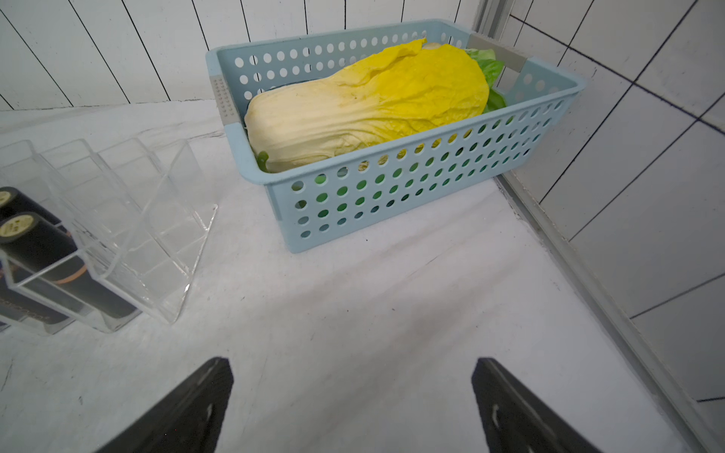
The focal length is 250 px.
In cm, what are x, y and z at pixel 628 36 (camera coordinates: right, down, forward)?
(24.7, -15.8, 22.6)

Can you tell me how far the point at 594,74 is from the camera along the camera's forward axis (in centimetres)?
25.0

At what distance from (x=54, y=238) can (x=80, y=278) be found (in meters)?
0.029

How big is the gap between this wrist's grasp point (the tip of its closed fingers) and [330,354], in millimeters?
76

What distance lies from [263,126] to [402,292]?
16.4cm

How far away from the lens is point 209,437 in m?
0.083

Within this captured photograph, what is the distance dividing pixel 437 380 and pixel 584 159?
0.266 metres

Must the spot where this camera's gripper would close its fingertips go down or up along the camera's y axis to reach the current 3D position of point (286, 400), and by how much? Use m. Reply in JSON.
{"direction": "down", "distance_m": 0.045}

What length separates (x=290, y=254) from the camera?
0.211m

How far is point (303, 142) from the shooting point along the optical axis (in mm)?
214

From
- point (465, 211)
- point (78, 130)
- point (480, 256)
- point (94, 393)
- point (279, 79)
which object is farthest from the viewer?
point (78, 130)

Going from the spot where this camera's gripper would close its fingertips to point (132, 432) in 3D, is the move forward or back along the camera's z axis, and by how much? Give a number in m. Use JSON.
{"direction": "back", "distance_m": 0.034}

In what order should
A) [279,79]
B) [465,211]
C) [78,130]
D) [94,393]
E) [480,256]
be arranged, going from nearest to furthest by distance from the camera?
[94,393] → [480,256] → [465,211] → [279,79] → [78,130]

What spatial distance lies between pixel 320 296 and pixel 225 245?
0.308ft

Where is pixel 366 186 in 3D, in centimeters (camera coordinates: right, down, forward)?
(1.1, -2.7, 18.4)

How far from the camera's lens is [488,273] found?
20.5 centimetres

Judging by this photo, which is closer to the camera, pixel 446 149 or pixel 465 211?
pixel 446 149

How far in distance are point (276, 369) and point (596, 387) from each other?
0.659ft

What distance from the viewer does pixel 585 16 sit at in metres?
0.258

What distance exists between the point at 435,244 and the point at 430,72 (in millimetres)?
136

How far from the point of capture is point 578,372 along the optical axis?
0.536ft

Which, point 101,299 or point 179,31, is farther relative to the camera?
point 179,31

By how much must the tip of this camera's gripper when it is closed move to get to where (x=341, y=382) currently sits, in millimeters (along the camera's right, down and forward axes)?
(-7, 39, 60)

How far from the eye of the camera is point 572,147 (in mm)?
274

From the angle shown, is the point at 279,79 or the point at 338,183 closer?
the point at 338,183

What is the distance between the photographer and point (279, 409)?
0.146m

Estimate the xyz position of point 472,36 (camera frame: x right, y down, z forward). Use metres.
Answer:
(0.145, -0.212, 0.302)
